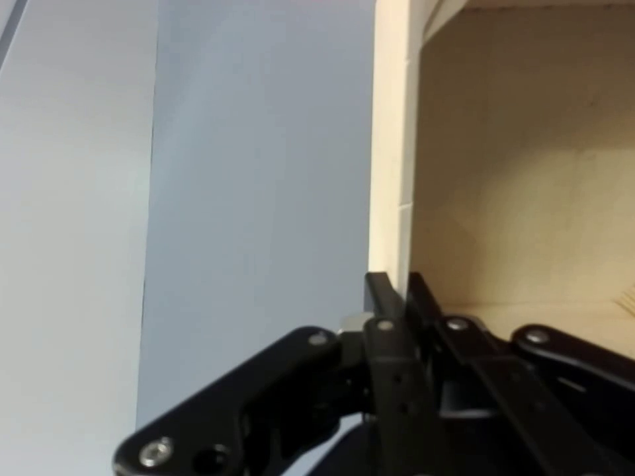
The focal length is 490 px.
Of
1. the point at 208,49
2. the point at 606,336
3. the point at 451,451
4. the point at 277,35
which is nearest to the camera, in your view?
the point at 451,451

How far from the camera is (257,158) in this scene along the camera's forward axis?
1024 millimetres

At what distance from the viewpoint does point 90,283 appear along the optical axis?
1.358 m

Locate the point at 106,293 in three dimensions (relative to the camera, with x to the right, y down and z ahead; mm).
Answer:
(-597, 156, 1360)

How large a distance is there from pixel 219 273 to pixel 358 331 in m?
0.940

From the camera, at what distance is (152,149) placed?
1737 mm

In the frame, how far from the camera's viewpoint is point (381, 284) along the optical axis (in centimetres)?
15.4

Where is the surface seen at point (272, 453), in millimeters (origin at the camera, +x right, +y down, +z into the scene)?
(-10, 46, 104)

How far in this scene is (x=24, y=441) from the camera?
109.1 centimetres

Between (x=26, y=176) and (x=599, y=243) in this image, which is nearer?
(x=599, y=243)

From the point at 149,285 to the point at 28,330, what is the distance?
0.326m

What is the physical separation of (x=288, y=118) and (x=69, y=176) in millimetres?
926

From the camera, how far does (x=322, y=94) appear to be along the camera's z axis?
0.881m

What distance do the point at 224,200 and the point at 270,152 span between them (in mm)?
197

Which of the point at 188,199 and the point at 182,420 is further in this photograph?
the point at 188,199

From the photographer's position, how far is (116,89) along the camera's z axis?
1.824 meters

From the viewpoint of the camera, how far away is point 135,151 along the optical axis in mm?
1689

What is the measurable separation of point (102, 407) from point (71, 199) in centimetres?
65.2

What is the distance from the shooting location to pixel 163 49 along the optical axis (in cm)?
194.7

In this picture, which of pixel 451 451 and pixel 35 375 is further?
pixel 35 375

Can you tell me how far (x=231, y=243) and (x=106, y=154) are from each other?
0.860m

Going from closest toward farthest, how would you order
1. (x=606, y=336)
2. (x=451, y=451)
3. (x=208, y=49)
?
(x=451, y=451)
(x=606, y=336)
(x=208, y=49)

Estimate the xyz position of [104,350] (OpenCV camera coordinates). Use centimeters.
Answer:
(-56.1, 29.8, 127.0)
